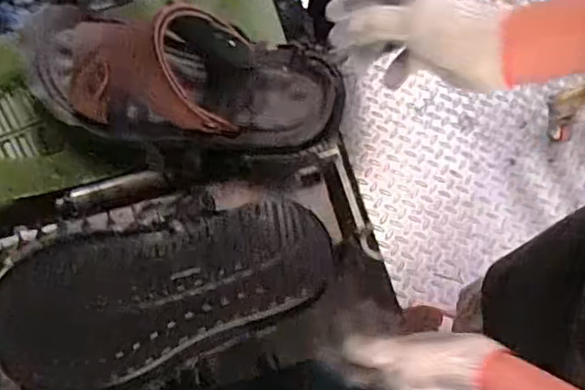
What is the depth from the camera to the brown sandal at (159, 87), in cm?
46.4
